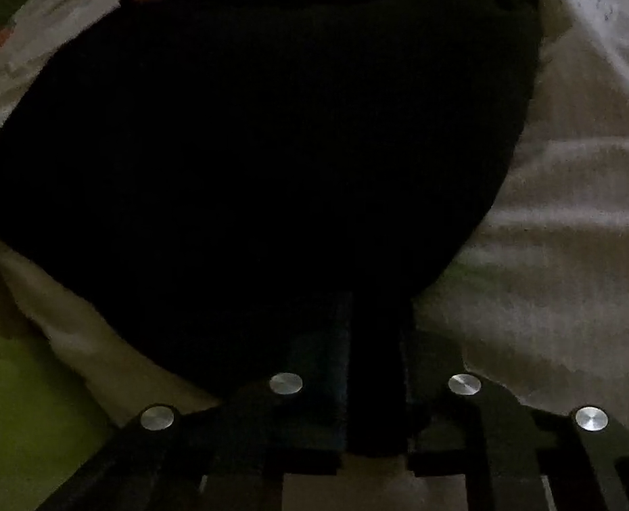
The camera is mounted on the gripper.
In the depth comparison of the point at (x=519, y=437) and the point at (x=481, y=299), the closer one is the point at (x=519, y=437).
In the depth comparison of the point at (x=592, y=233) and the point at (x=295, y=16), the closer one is the point at (x=592, y=233).
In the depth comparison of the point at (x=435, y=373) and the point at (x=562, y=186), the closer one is the point at (x=435, y=373).
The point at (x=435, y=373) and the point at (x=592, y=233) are 3.3 inches apart.
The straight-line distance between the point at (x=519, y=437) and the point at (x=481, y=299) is 2.7 inches.
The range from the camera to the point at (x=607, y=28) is 5.7 inches.
